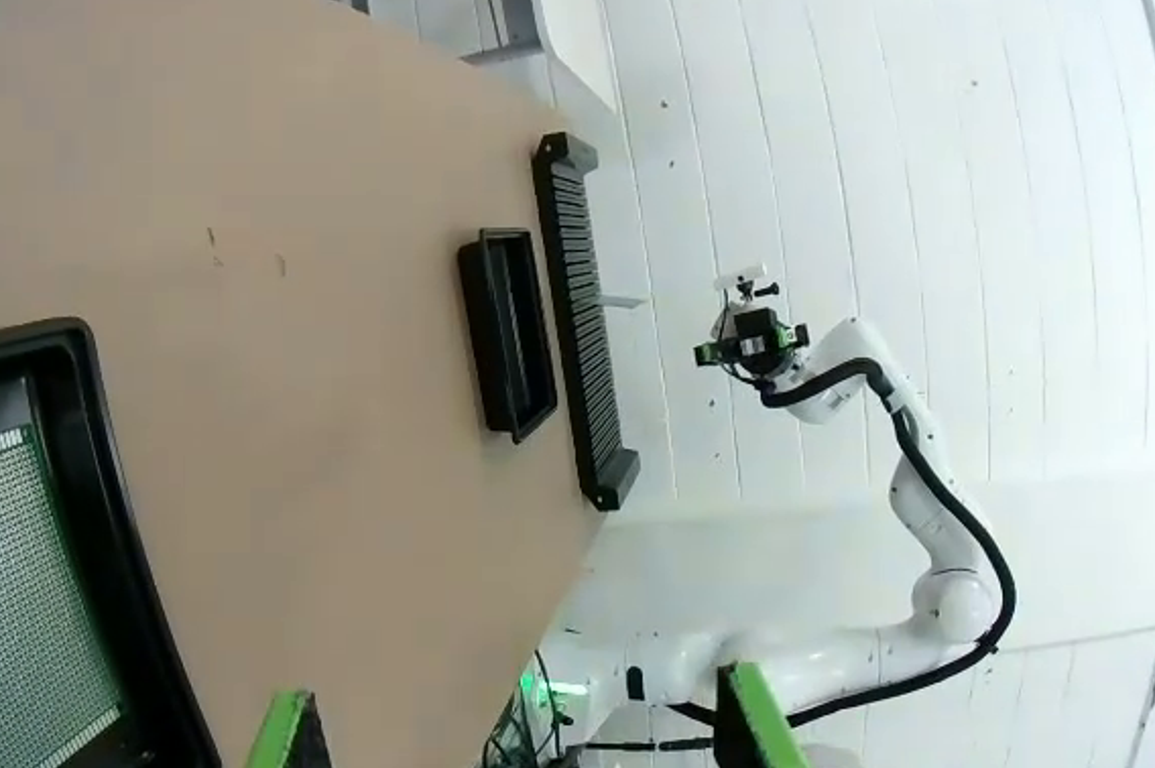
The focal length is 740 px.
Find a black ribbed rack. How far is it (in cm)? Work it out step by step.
Location: (609, 466)
Endpoints: (560, 133), (613, 511)
Apparent size = sqrt((613 - 560)^2 + (511 - 133)^2) = 382 px
True size: about 48.4 cm
Distance = focal length * true size / apparent size = 740 * 48.4 / 382 = 93.8 cm
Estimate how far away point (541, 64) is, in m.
1.89
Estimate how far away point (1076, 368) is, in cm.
174.8
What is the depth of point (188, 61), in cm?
29.5
